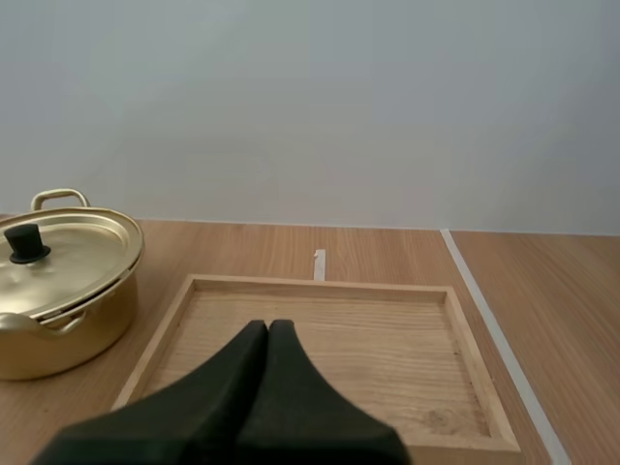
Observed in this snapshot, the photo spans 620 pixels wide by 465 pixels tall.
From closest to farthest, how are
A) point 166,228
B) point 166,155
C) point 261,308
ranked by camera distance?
point 261,308
point 166,155
point 166,228

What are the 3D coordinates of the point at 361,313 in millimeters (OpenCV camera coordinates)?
(46, 73, 352)

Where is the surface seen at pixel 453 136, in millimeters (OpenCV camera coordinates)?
(165, -116, 439)

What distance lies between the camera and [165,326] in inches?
12.39

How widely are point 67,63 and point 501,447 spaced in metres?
0.54

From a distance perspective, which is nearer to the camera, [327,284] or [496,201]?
[327,284]

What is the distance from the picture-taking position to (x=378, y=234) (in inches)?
19.38

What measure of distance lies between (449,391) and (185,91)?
15.84 inches

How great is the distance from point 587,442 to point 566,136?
32.8cm

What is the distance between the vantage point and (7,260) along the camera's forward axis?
0.982 ft

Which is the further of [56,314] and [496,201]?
[496,201]

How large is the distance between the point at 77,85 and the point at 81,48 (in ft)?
0.14

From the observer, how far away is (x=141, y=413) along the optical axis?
0.06 meters

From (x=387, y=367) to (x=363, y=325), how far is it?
0.157ft

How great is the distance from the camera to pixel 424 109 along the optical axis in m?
0.42

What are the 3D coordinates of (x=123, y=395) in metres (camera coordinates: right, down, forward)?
(-0.130, 0.110, 0.256)

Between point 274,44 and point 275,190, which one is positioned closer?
point 274,44

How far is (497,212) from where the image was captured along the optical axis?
488mm

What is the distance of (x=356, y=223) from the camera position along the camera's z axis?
0.51m

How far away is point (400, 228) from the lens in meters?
0.51

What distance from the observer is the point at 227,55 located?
0.41 m

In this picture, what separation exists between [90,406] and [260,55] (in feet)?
1.18

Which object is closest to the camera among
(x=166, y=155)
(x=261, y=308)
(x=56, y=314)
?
(x=56, y=314)
